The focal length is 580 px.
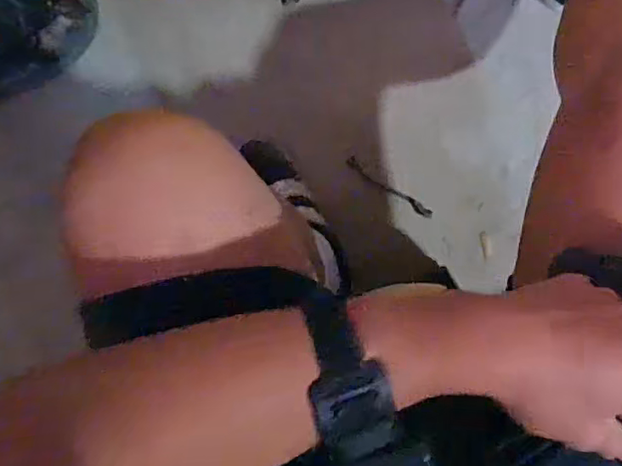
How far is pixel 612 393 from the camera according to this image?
0.917 ft

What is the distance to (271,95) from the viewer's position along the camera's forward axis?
0.825 meters

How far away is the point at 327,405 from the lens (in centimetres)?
27.2

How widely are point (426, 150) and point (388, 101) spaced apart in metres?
0.091

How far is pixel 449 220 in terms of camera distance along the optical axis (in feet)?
2.643

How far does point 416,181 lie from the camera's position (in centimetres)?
82.0

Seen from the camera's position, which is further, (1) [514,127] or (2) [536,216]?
(1) [514,127]

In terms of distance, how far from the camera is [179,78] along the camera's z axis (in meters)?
0.862

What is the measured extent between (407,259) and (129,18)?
19.43 inches

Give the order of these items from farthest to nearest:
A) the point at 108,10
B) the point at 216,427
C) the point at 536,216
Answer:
the point at 108,10
the point at 536,216
the point at 216,427

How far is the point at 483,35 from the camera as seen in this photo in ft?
2.612

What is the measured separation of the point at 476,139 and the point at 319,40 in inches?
10.45

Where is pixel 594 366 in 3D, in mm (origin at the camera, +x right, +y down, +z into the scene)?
(138, 65, 276)

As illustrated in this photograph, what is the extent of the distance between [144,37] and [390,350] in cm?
68.3

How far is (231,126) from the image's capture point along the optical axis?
814 mm

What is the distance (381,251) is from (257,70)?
30.9 centimetres

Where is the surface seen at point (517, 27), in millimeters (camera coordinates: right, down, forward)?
(291, -290, 776)

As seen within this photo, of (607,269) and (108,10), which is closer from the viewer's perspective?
(607,269)

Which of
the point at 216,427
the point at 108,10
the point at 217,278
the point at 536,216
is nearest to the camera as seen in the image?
the point at 216,427

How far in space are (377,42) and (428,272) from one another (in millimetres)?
340

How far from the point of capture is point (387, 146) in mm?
830

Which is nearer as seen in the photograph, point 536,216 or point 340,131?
point 536,216

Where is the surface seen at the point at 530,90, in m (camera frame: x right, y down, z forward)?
(0.307, -0.200, 0.774)
